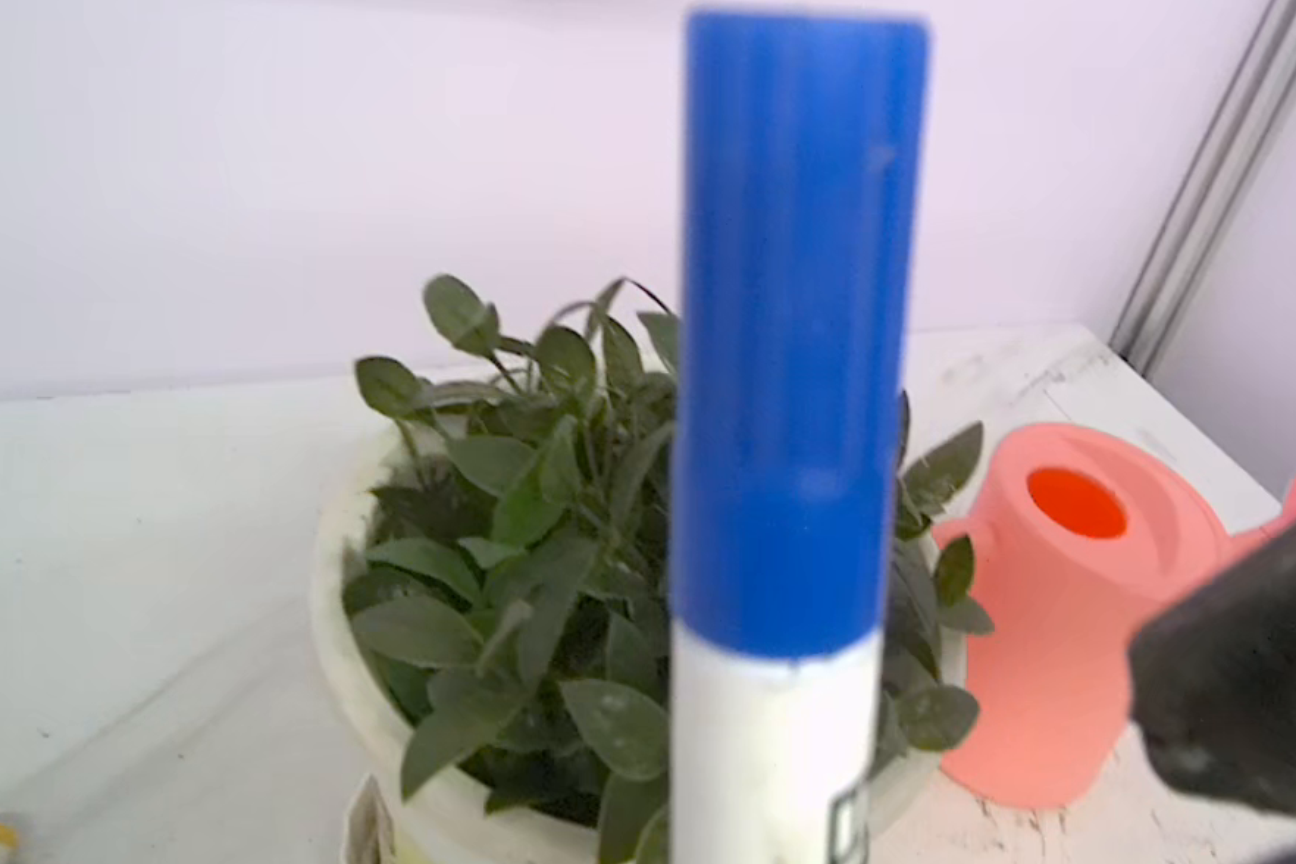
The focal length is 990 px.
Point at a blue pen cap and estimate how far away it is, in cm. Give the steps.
Pixel: (804, 97)
Opposite edges: (778, 657), (808, 16)
Apparent span = √((808 - 778)² + (657 - 16)²) = 642 px
Actual span ≈ 3.3 cm
Depth = focal length × actual span / apparent span = 990 × 3.3 / 642 = 5.1 cm
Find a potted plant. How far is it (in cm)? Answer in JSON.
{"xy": [490, 612], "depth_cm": 19.4}
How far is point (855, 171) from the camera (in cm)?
5.1
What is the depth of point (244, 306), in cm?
46.3
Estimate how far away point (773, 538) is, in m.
0.057
